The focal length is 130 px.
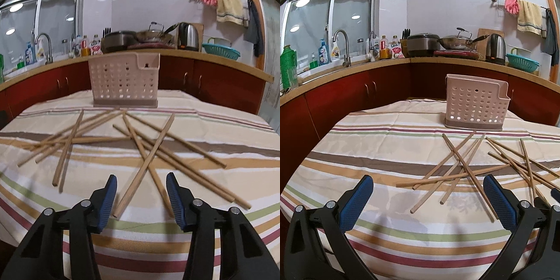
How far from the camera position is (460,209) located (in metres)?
0.181

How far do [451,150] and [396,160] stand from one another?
12.4 cm

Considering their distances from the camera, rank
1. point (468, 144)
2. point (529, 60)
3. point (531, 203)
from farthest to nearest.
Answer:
point (529, 60) > point (468, 144) > point (531, 203)

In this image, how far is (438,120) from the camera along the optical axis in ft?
1.337

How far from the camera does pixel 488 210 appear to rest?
0.170 metres

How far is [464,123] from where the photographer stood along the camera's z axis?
0.354 meters

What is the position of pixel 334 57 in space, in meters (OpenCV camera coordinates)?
(-0.819, -0.763, 0.861)

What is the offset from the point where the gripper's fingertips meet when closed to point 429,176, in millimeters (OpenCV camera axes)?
(9, 33, 108)

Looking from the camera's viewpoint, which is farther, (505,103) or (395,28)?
(395,28)

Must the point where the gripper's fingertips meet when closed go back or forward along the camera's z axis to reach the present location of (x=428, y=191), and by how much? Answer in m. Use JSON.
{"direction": "forward", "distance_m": 0.083}

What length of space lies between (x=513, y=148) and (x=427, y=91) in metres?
0.795

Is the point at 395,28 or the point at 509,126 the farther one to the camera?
the point at 395,28

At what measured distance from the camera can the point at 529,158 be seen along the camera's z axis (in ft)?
0.793

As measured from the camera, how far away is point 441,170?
250mm

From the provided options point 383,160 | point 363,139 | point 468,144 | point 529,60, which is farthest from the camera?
point 529,60

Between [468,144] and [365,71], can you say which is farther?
[365,71]

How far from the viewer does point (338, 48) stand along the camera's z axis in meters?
0.846

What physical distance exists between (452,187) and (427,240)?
102 millimetres

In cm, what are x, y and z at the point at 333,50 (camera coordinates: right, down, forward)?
(-82.9, -81.8, 82.1)

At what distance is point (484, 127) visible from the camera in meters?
0.350

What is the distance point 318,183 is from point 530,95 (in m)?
0.932

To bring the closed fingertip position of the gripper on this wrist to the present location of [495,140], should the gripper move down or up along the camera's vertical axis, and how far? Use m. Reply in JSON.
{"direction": "up", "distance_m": 0.031}

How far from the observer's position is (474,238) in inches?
5.41

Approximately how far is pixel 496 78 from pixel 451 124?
49.5 centimetres

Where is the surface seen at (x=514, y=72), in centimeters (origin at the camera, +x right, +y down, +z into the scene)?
(48.8, -35.6, 49.3)

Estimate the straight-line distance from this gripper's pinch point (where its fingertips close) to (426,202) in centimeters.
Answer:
9.4

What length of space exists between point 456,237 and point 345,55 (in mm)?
1254
